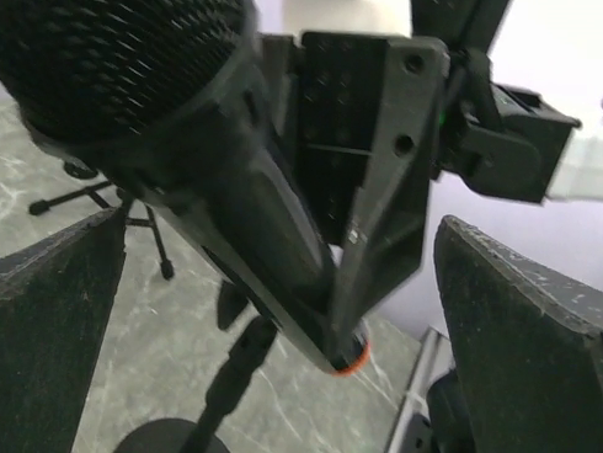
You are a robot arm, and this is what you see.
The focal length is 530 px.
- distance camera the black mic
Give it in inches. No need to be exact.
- around 3 inches
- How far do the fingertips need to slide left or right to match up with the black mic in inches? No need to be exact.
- left by 1 inch
